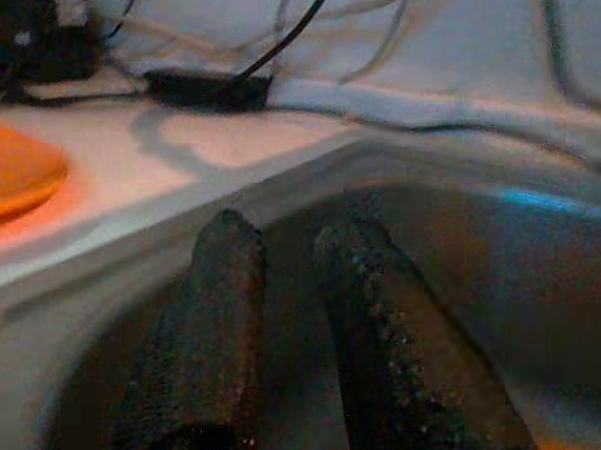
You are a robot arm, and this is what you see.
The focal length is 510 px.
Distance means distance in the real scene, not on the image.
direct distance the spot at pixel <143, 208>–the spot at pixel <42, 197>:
0.055 meters
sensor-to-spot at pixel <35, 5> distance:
0.564 meters
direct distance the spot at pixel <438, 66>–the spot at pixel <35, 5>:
0.467 meters
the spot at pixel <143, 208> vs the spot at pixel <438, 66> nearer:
the spot at pixel <143, 208>
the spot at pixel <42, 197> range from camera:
0.269 meters
